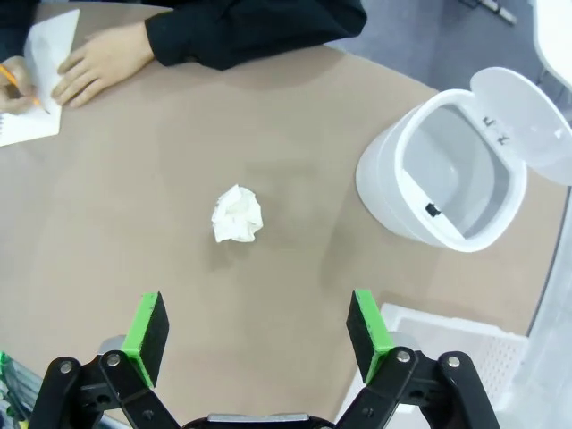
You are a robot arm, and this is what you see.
Tell me the distance from the camera to the spot at (x=522, y=73).
(a) 574.3 centimeters
(b) 125.6 centimeters
(c) 1228.0 centimeters
(d) 268.6 centimeters
(b)
Straight-line distance, the wad at (x=239, y=214) to the spot at (x=128, y=45)?
(a) 46.2 centimeters
(b) 25.7 centimeters
(c) 7.9 centimeters
(d) 14.3 centimeters
(b)
What's the distance from my viewpoint to the wad at (x=239, y=214)?
(a) 34.7 centimeters
(b) 116.0 centimeters
(c) 77.6 centimeters
(d) 51.9 centimeters
(a)
How far away does the spot at (x=101, y=332) sit from the point where this was shot?
(a) 37.9 centimeters
(b) 67.2 centimeters
(a)
How far from the camera would you say the spot at (x=128, y=45) is?
(a) 21.4 centimeters
(b) 32.8 centimeters
(b)
Now determine: the spot at (x=450, y=12) or the spot at (x=344, y=161), which is farther from the camera?
(a) the spot at (x=450, y=12)
(b) the spot at (x=344, y=161)
(a)
How far does the spot at (x=344, y=161) sit from the spot at (x=195, y=188)?
(a) 33.4 centimeters
(b) 17.8 centimeters
(c) 5.1 centimeters
(d) 9.5 centimeters
(b)
